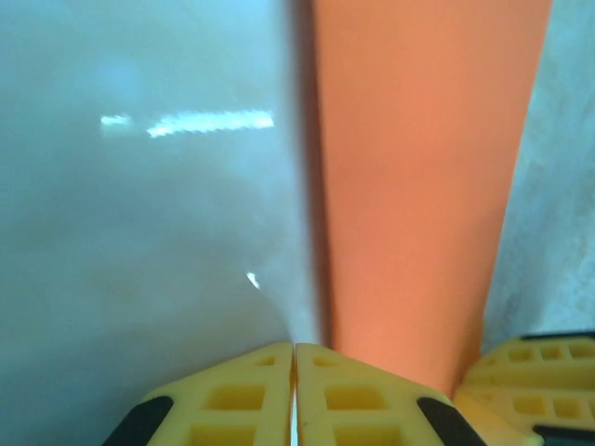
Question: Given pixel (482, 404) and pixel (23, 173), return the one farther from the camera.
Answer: Pixel (482, 404)

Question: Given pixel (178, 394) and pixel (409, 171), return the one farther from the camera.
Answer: Pixel (409, 171)

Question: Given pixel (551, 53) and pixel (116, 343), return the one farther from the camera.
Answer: Pixel (551, 53)

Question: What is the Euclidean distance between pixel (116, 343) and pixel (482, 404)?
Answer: 13.8 centimetres

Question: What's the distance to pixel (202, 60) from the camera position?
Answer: 6.4 centimetres

